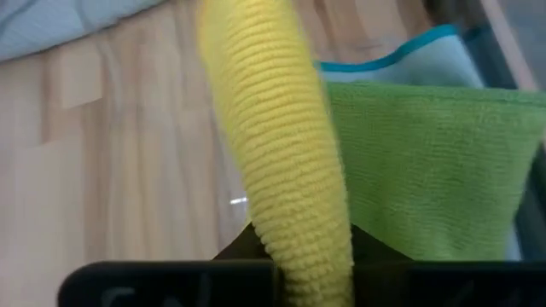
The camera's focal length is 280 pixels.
For this image, is the camera closer to point <50, 37> or not, when compared with point <454, 69>? Write 1 for yes and 0 for no. Answer: 0
Estimate depth: point <46, 32>. Give it in m. Reply in plain English. Answer: Close to 0.267 meters.
How far apart are point <454, 69> and point <50, 37> in real space, point to point in m? Reply in plain English. Answer: Approximately 0.337 meters.
What distance is point <88, 215> from the camera at in m? Reply in plain English. Answer: Around 0.220 meters.
In this image, is point <106, 107> over 0.15 meters away from the camera? Write 1 for yes and 0 for no. Answer: 1
So how far is point <106, 107> from point <46, 32> in m? Reply in plain English. Answer: roughly 0.114 meters
